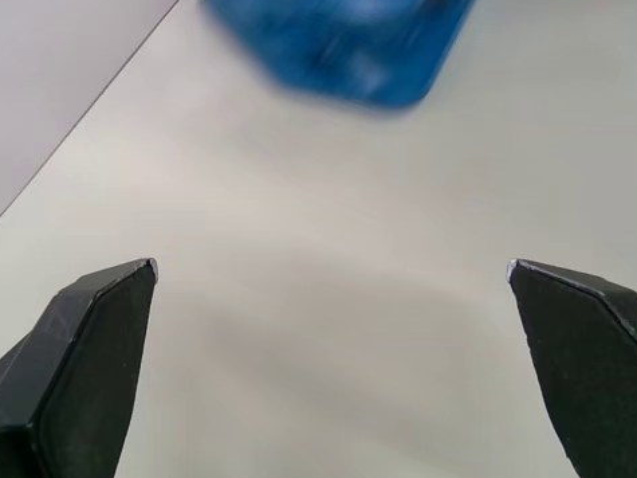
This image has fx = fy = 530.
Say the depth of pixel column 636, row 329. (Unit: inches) 2.8 inches
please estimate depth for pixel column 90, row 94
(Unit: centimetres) 27.1 centimetres
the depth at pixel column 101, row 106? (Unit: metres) 0.264 metres
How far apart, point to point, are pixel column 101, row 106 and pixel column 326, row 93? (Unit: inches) 4.7 inches
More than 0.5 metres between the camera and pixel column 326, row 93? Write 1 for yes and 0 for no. 0
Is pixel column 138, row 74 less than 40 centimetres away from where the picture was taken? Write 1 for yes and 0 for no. 1
